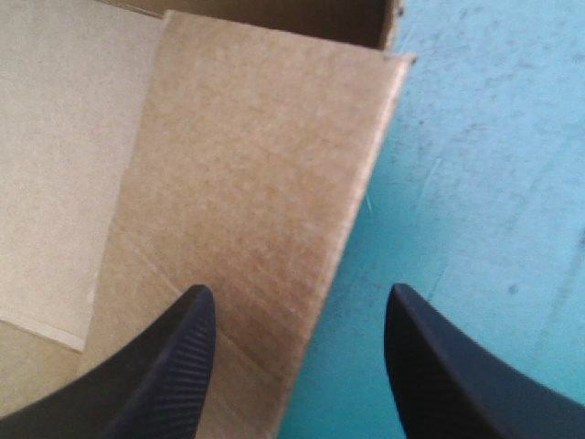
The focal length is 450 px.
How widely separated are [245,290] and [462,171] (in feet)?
0.40

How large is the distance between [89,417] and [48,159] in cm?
18.2

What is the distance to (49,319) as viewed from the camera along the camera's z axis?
0.743 ft

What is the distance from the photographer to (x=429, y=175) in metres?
0.20

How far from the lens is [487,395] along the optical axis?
7.1 cm

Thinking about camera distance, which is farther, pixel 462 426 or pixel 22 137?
pixel 22 137

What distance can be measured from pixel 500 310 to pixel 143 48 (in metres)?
0.20

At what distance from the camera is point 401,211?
209mm

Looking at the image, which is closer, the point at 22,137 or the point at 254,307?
the point at 254,307

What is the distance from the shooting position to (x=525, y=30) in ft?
0.62

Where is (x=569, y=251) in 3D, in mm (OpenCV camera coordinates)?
(122, 23, 200)

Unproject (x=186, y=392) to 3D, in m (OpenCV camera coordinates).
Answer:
(-0.022, 0.041, 0.096)

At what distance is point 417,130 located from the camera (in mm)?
203

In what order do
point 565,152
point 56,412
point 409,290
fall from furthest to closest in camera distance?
point 565,152, point 409,290, point 56,412

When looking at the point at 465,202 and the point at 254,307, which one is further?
the point at 465,202

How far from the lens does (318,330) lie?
0.735ft

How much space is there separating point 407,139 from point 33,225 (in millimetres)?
183

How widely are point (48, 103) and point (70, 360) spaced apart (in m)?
0.12

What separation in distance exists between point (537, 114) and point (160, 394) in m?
0.18

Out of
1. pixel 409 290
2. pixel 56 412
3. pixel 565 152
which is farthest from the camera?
pixel 565 152

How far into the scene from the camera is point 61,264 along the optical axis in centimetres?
22.2

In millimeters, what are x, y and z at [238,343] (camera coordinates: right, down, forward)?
(-15, 42, 130)

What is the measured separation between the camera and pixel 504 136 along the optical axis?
0.647 ft
